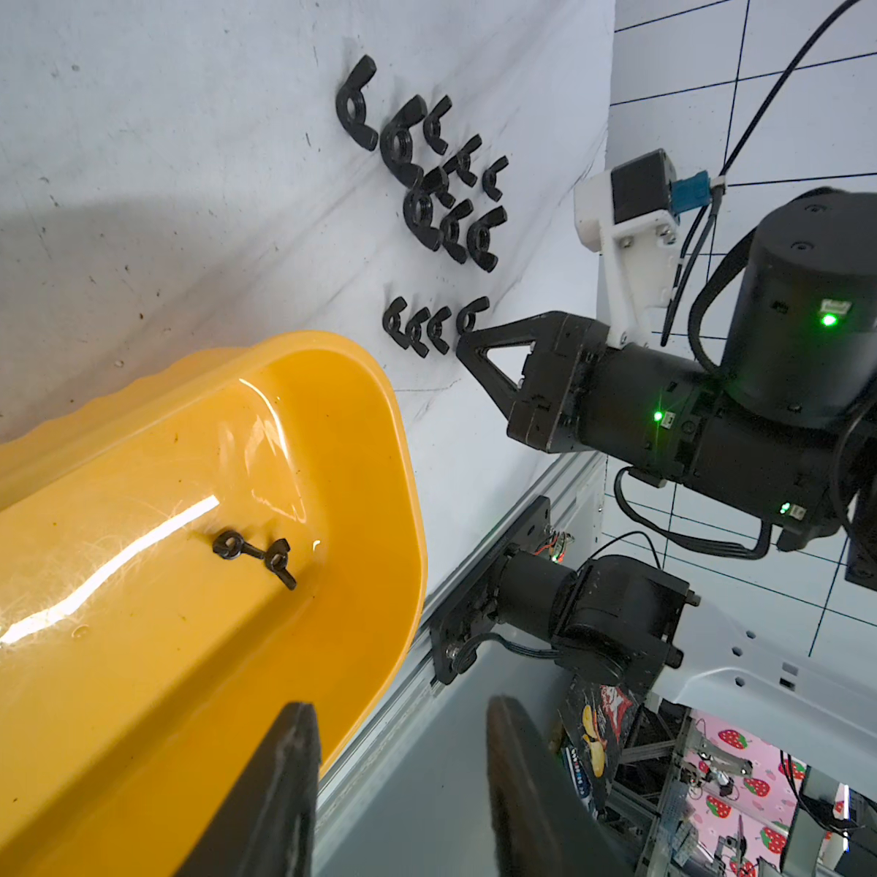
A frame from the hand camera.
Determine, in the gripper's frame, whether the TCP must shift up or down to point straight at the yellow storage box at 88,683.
Shift down.
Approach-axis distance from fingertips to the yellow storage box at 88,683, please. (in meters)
Approx. 0.066 m.
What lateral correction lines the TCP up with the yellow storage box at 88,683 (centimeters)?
Around 11.2 cm left.
